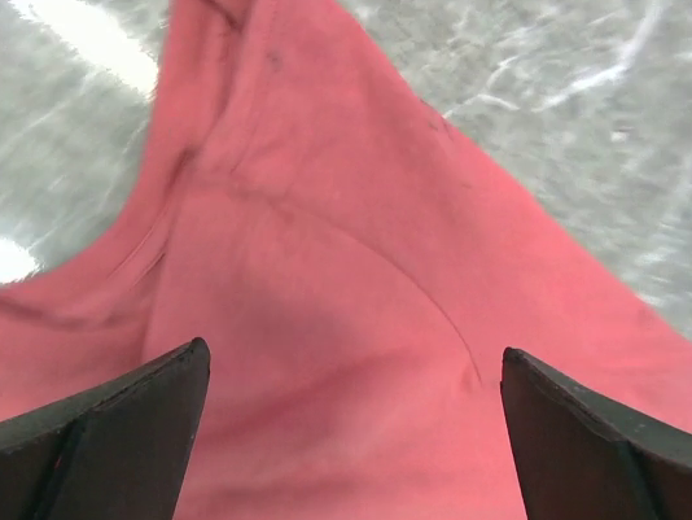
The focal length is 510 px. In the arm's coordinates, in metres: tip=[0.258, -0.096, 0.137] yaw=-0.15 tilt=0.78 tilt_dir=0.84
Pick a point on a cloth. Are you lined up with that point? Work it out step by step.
Cloth: pixel (311, 224)
Going straight down, the gripper lands at: (244, 275)
Offset right in the picture ≈ 0.036 m
Offset up in the picture ≈ 0.024 m
Picture right, in the arm's axes = (cos(yaw), sin(yaw)) = (cos(-0.15), sin(-0.15)) = (0.989, -0.149)
Picture up, in the arm's axes = (-sin(yaw), cos(yaw)) = (0.149, 0.989)
Move = offset right × picture right + offset up × picture up = 0.036 × (0.989, -0.149) + 0.024 × (0.149, 0.989) = (0.039, 0.018) m
Goal = tip + move = (0.258, -0.096) + (0.039, 0.018) = (0.297, -0.078) m
Length of the move = √(0.039² + 0.018²) = 0.043 m
Lined up (within 0.02 m)? 0.043 ≥ 0.02, so no
